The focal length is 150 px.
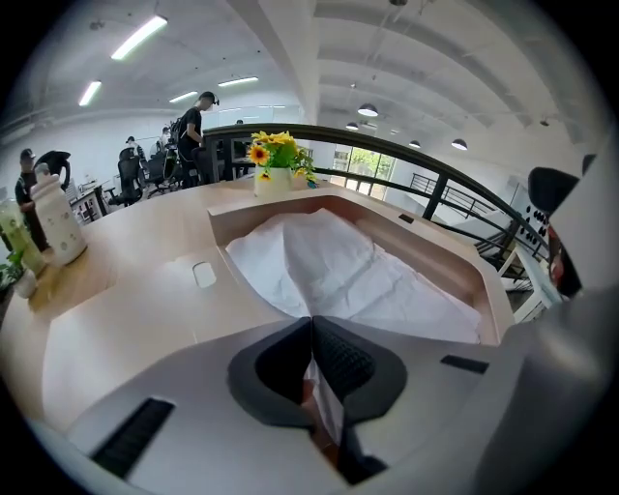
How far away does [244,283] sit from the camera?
0.134 metres

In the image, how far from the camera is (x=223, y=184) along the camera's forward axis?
0.441 metres

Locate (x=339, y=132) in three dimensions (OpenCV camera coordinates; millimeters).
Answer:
(147, -587, 626)

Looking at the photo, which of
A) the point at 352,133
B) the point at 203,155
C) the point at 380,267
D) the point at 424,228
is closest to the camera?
the point at 380,267

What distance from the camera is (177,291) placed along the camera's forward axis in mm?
110

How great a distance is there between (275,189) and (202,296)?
27.9cm

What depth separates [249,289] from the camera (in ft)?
0.426

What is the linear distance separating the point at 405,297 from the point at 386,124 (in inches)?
267.80

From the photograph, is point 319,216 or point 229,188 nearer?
point 319,216

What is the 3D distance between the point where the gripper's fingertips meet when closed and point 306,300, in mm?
19

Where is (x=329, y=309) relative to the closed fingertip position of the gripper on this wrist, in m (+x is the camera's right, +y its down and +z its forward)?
(0.008, 0.001, 0.013)

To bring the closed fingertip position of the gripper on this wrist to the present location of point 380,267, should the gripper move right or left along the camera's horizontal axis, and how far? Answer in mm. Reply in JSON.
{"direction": "right", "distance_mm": 68}

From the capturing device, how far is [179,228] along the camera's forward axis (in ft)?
0.645

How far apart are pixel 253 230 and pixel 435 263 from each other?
0.231m

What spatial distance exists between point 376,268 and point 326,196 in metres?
0.128

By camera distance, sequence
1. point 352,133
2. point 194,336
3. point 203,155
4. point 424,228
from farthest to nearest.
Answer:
1. point 203,155
2. point 352,133
3. point 424,228
4. point 194,336

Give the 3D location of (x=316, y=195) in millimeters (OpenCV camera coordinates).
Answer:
(8, -76, 204)

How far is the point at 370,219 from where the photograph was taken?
20.1 centimetres

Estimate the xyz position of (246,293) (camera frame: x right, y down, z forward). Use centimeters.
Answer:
(-6.0, 4.2, 12.7)

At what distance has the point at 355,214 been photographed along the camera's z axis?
214 millimetres

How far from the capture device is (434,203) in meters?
0.812

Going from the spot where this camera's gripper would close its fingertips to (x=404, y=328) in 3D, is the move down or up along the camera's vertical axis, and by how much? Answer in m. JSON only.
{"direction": "down", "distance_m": 0.021}

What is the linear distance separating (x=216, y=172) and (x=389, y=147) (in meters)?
1.072

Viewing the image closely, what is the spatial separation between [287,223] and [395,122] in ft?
22.639

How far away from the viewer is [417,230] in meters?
0.167

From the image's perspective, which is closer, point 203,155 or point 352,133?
point 352,133

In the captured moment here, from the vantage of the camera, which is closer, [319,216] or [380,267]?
[380,267]
